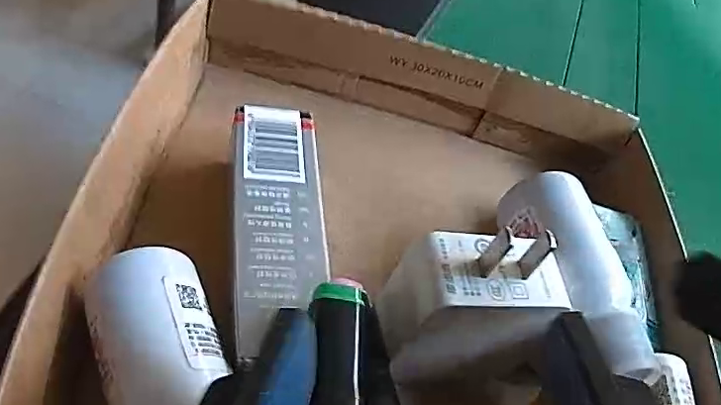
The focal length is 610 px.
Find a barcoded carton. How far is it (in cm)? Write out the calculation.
Pixel: (276, 194)
Edges: (233, 234), (324, 232)
Span in pixels = √((324 − 233)² + (234 − 232)²) = 91 px
True span ≈ 2.6 cm
Distance = focal length × true span / span in pixels = 610 × 2.6 / 91 = 17.4 cm
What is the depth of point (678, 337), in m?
0.207
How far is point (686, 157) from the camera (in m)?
0.341
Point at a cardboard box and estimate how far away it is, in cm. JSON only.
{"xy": [425, 132], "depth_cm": 26.6}
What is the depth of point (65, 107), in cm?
117.5
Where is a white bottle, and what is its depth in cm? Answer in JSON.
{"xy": [155, 342], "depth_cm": 12.9}
